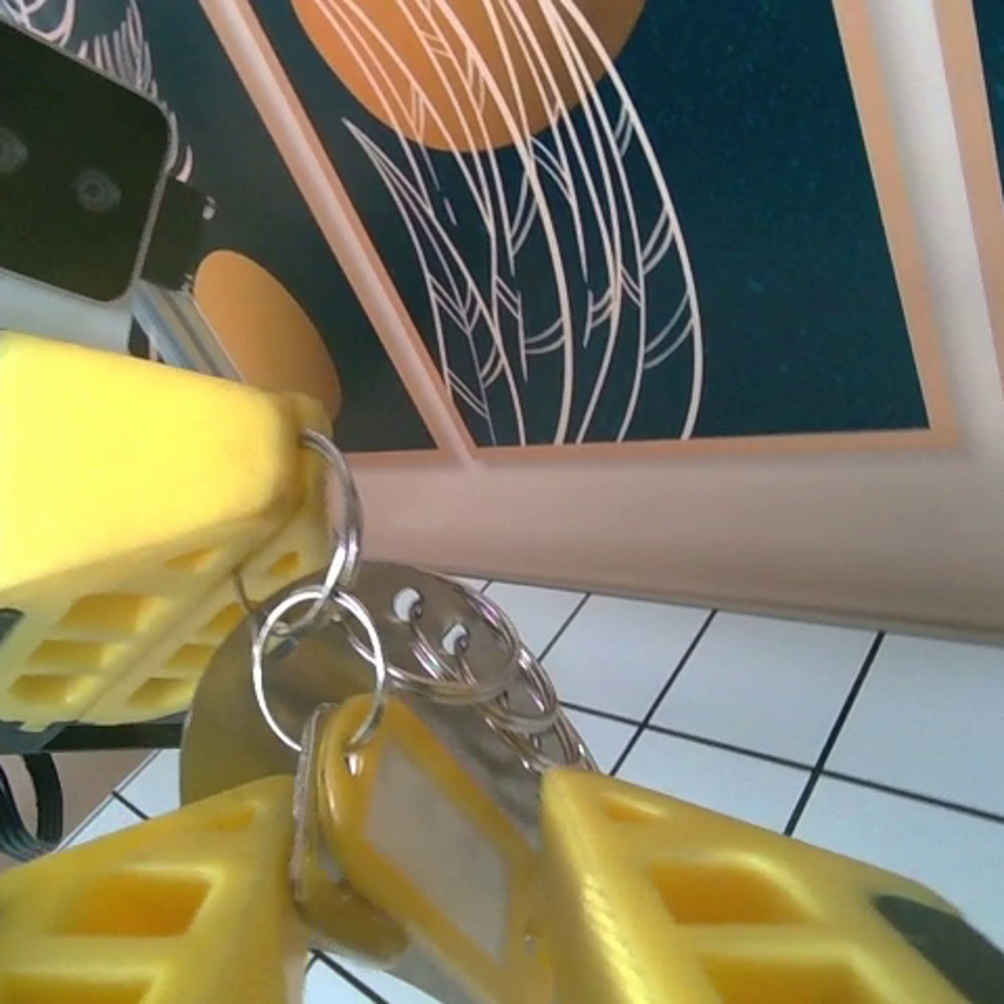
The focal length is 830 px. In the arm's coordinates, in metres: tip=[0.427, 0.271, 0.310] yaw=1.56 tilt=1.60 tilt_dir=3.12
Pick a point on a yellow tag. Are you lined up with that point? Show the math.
Yellow tag: pixel (421, 837)
Where the gripper would land if it went straight down: (427, 815)
Gap right in the image: about -0.001 m
Gap up in the image: about -0.003 m
Image right, in the arm's axes = (cos(yaw), sin(yaw)) = (cos(1.56), sin(1.56)) = (0.011, 1.000)
Image up, in the arm's axes = (-sin(yaw), cos(yaw)) = (-1.000, 0.011)
Move = gap right * image right + gap up * image up = -0.001 * (0.011, 1.000) + (-0.003) * (-1.000, 0.011) = (0.003, -0.001) m
Target = tip + move = (0.427, 0.271) + (0.003, -0.001) = (0.430, 0.270) m
Length of the move = sqrt(0.003^2 + (-0.001)^2) = 0.003 m
Lined up (within 0.02 m)? 0.003 < 0.02, so yes
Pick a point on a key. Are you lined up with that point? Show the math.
Key: pixel (348, 925)
Where the gripper would land if it went straight down: (427, 815)
Gap right in the image: about -0.010 m
Gap up in the image: about -0.011 m
Image right, in the arm's axes = (cos(yaw), sin(yaw)) = (cos(1.56), sin(1.56)) = (0.011, 1.000)
Image up, in the arm's axes = (-sin(yaw), cos(yaw)) = (-1.000, 0.011)
Move = gap right * image right + gap up * image up = -0.010 * (0.011, 1.000) + (-0.011) * (-1.000, 0.011) = (0.011, -0.010) m
Target = tip + move = (0.427, 0.271) + (0.011, -0.010) = (0.438, 0.261) m
Length of the move = sqrt(0.011^2 + (-0.010)^2) = 0.015 m
Lined up (within 0.02 m)? 0.015 < 0.02, so yes
